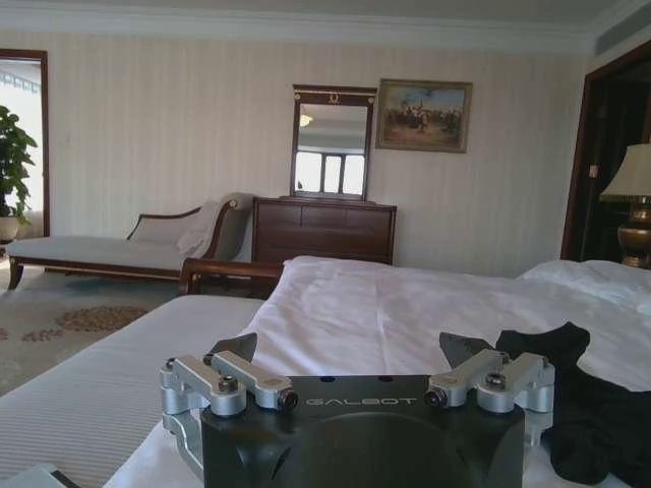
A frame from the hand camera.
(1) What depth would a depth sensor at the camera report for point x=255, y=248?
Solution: about 3.26 m
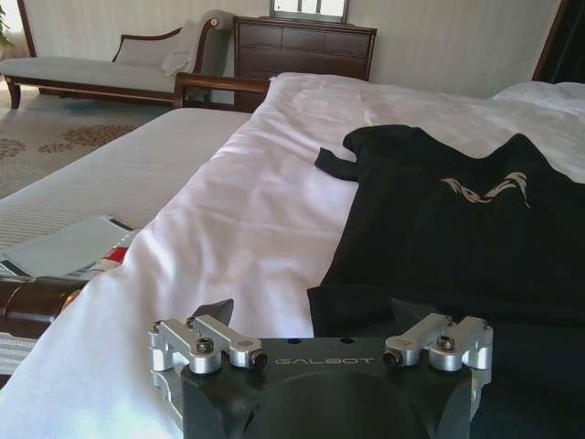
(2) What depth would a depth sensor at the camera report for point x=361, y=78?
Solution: about 3.00 m
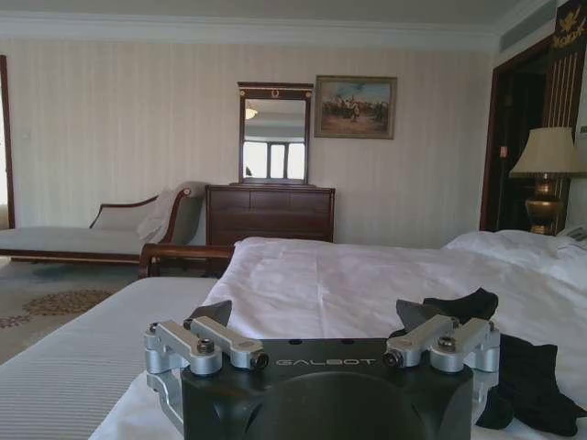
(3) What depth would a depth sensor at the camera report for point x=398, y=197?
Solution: about 3.68 m
